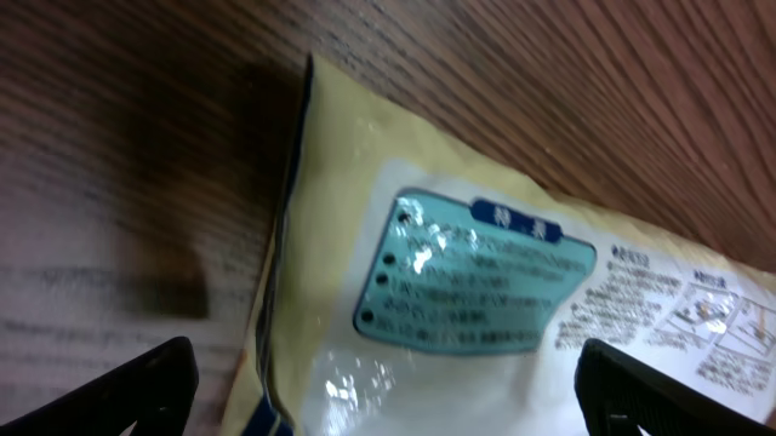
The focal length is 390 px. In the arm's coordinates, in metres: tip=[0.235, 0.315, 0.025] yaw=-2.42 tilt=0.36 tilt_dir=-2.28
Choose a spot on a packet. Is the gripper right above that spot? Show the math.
Packet: at (449, 274)
Going straight down, the gripper lands at: (351, 298)
Offset right in the picture ≈ 0.014 m
Offset up in the picture ≈ 0.024 m
Picture right, in the arm's axes = (cos(yaw), sin(yaw)) = (cos(-2.42), sin(-2.42)) = (-0.751, -0.661)
Picture up, in the arm's axes = (-sin(yaw), cos(yaw)) = (0.661, -0.751)
Move = offset right × picture right + offset up × picture up = 0.014 × (-0.751, -0.661) + 0.024 × (0.661, -0.751) = (0.005, -0.027) m
New position = tip + move = (0.235, 0.315) + (0.005, -0.027) = (0.240, 0.288) m
Length of the move = √(0.005² + (-0.027)²) = 0.027 m
Lined up (within 0.02 m)? 0.027 ≥ 0.02, so no
